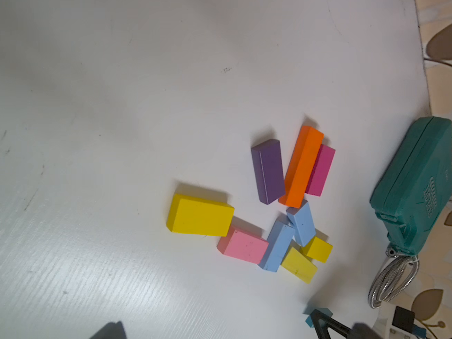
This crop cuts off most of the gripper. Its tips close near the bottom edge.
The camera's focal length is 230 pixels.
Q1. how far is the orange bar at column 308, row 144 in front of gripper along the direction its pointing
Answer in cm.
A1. Around 20.4 cm

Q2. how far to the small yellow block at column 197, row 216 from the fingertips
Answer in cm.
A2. Around 12.5 cm

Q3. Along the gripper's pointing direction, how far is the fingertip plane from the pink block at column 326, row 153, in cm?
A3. Around 22.1 cm

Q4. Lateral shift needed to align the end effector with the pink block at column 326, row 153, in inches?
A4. 4.4 in to the right

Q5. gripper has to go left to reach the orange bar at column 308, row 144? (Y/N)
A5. N

